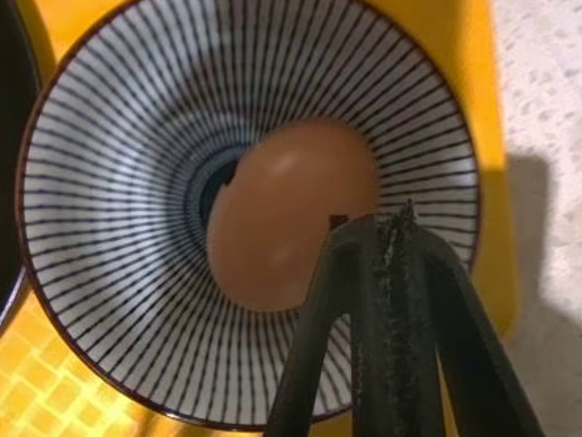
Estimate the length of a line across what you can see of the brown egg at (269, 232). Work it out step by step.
Actual size ≈ 5.9 cm
Opposite edges: (221, 292), (354, 129)
Size in the image = √((354 - 221)² + (292 - 129)²) = 210 px
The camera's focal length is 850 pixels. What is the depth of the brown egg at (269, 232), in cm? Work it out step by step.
Distance from the camera = focal length · actual size / size in the image = 850 · 5.9 / 210 = 23.9 cm
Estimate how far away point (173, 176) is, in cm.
25.4
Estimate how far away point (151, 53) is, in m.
0.221
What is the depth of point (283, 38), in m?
0.225
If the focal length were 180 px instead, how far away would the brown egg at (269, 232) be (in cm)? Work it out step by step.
Distance from the camera = focal length · actual size / size in the image = 180 · 5.9 / 210 = 5.1 cm
